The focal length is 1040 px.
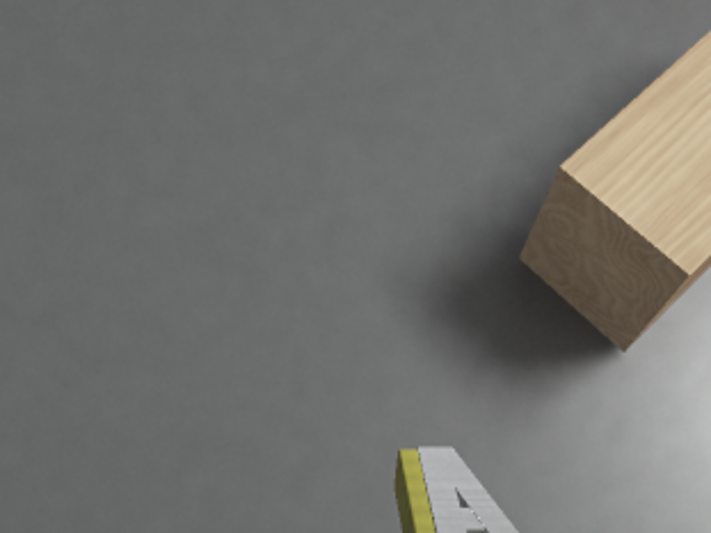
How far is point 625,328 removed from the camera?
25.8cm

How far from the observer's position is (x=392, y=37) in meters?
0.301

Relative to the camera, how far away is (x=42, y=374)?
258 mm

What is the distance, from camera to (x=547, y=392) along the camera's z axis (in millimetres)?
262

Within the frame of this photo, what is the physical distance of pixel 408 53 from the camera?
0.299 m
